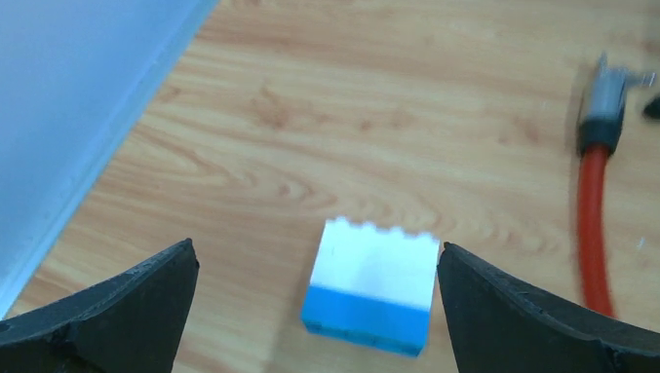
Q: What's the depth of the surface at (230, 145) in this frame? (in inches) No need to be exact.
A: 12 inches
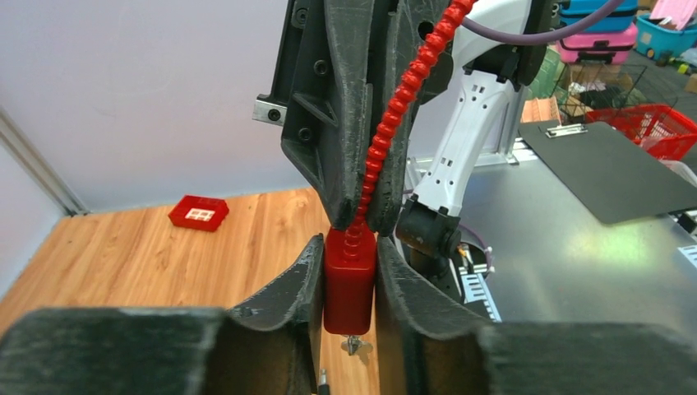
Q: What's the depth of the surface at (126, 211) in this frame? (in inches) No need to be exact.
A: 31 inches
